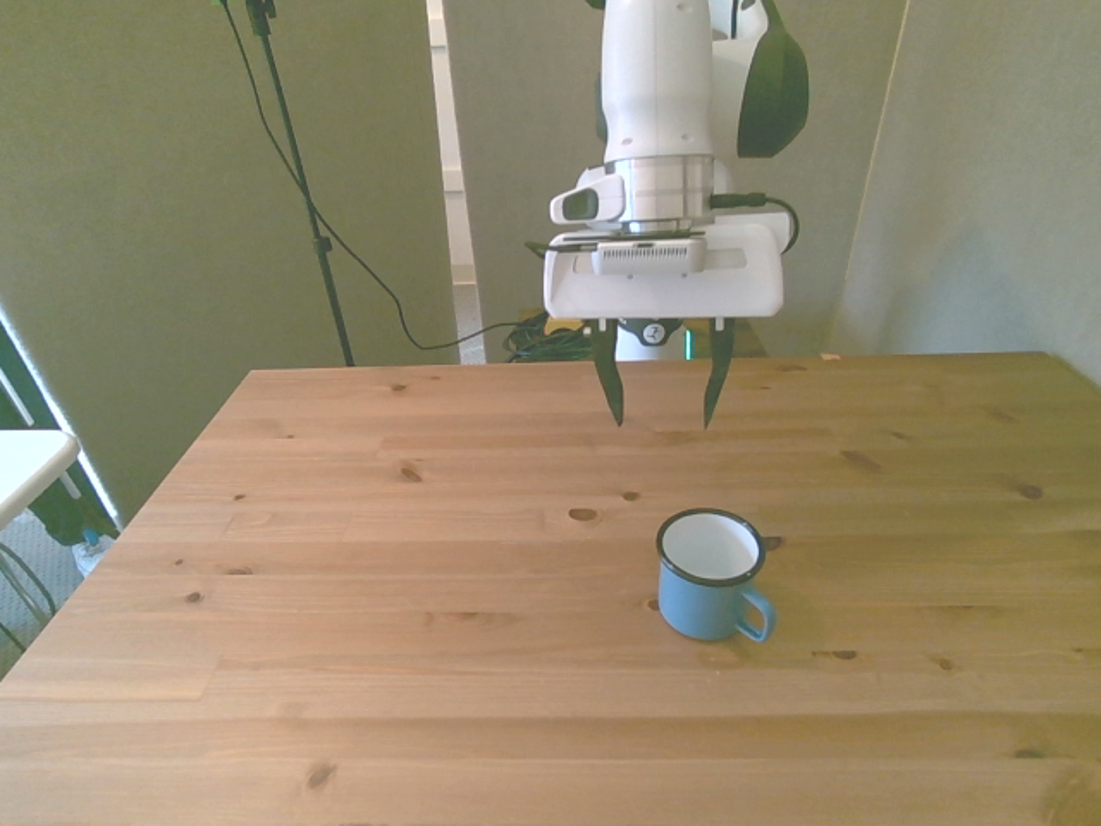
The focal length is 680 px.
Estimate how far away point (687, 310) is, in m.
0.556
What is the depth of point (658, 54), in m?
0.484
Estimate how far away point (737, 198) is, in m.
0.532
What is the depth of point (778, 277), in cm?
52.8
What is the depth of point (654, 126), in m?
0.501
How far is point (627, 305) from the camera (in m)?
0.569
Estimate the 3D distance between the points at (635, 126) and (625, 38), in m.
0.060
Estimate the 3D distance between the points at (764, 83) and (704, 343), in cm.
21.5
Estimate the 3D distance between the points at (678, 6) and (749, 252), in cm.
18.1
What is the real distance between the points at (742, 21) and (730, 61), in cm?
9.6
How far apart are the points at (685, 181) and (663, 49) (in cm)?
9.2
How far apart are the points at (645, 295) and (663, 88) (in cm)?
15.5
